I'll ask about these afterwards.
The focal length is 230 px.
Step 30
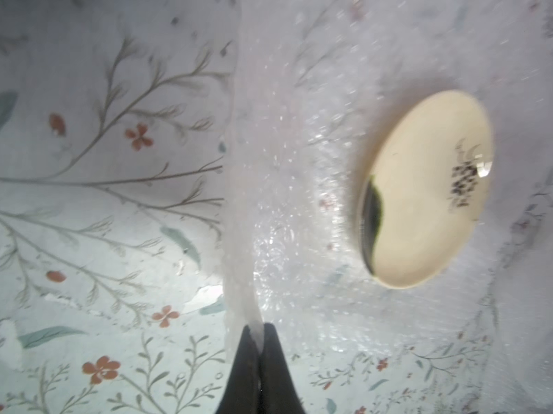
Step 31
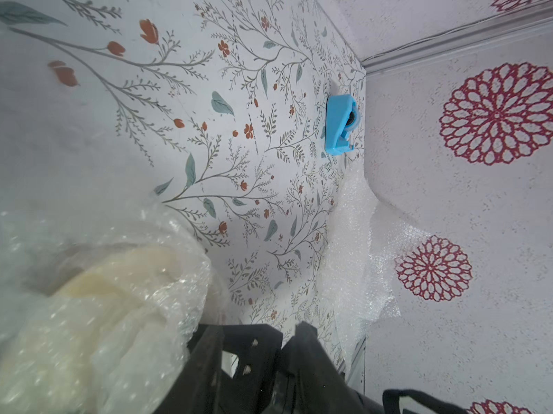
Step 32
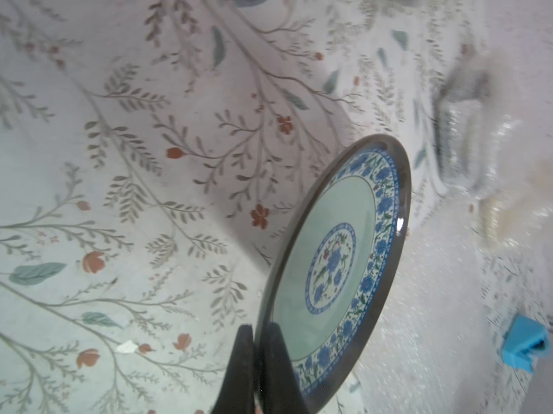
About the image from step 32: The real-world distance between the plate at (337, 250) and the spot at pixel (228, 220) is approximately 0.081 m.
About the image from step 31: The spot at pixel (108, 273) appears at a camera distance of 0.153 m.
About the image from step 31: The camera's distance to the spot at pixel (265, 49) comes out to 0.266 m.
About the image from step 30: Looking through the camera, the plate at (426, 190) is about 0.199 m away.
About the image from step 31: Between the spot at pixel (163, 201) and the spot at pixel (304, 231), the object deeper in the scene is the spot at pixel (304, 231).
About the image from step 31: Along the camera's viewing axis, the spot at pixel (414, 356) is 0.683 m out.
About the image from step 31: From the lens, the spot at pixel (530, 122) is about 0.508 m away.
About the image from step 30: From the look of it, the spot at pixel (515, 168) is 0.242 m from the camera.
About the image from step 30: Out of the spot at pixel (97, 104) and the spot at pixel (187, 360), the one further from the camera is the spot at pixel (187, 360).
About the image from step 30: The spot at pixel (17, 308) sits 0.111 m from the camera.
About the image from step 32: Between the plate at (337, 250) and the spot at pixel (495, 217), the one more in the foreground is the plate at (337, 250).
